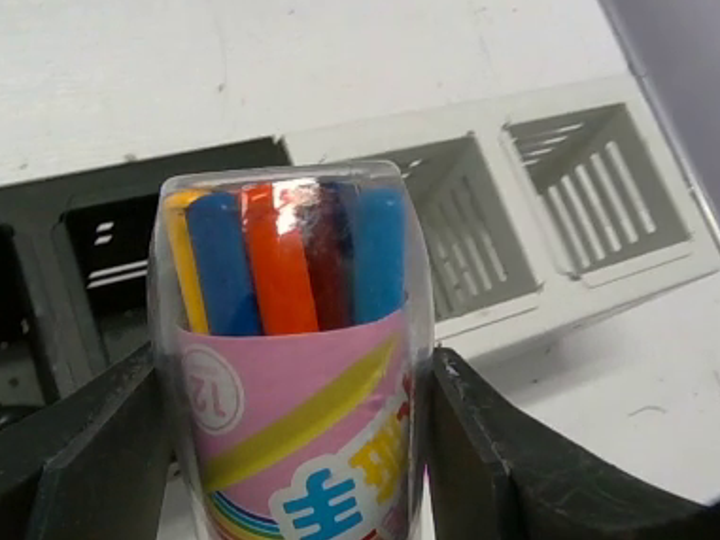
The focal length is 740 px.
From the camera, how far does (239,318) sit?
11.3 centimetres

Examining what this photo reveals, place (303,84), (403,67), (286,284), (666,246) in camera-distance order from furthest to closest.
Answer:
(403,67) > (303,84) > (666,246) > (286,284)

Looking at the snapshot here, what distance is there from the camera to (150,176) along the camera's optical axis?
0.263 meters

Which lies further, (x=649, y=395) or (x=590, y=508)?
(x=649, y=395)

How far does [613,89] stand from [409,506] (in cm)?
29.5

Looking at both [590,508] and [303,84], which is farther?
[303,84]

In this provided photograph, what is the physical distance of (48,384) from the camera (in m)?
0.236

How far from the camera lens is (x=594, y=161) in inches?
15.44

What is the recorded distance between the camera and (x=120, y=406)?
105 mm

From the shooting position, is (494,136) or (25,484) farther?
(494,136)

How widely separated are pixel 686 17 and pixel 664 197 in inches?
12.02

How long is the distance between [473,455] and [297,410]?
30 millimetres

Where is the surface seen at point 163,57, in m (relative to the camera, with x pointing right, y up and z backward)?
(-0.117, 0.126, -0.436)

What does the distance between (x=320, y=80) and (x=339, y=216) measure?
0.372m

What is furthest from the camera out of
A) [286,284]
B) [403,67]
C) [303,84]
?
[403,67]

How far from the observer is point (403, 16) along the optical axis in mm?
515

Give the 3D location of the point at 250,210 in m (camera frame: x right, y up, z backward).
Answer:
(-0.017, 0.009, -0.112)

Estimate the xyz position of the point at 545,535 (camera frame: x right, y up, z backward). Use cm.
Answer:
(1.7, -2.4, -6.7)

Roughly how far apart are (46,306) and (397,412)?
0.156 m

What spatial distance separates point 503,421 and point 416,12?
46.5 centimetres

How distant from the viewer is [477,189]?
33.2cm

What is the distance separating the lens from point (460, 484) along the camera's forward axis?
10.7 centimetres

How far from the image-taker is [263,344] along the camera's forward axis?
0.113 metres
